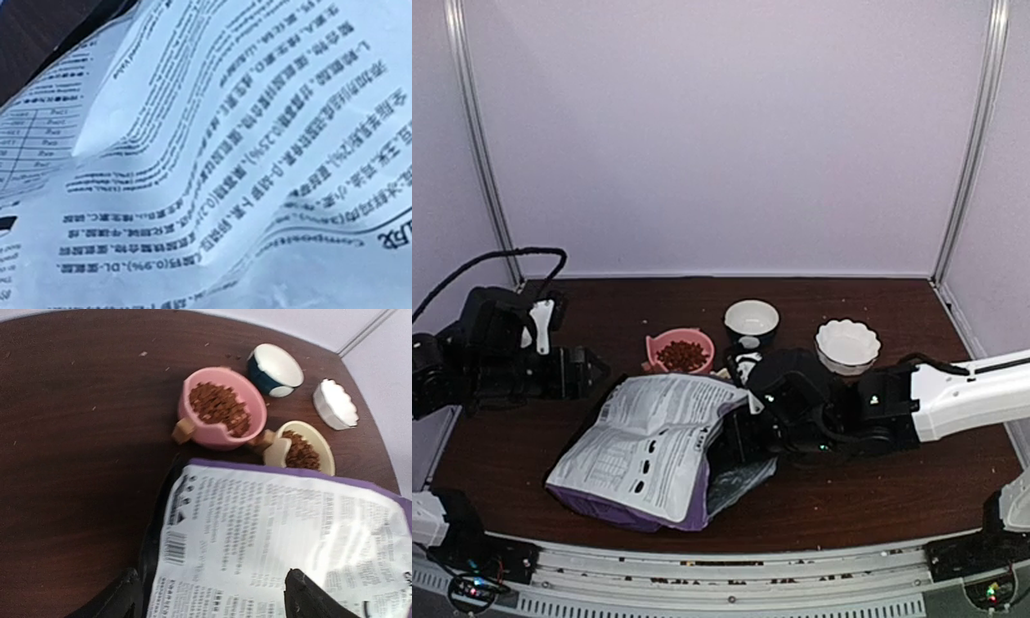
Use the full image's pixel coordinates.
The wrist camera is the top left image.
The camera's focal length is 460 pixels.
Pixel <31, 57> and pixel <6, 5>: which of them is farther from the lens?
pixel <6, 5>

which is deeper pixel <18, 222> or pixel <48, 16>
pixel <48, 16>

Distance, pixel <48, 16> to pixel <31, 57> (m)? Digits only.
0.045

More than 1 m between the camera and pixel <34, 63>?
Nope.

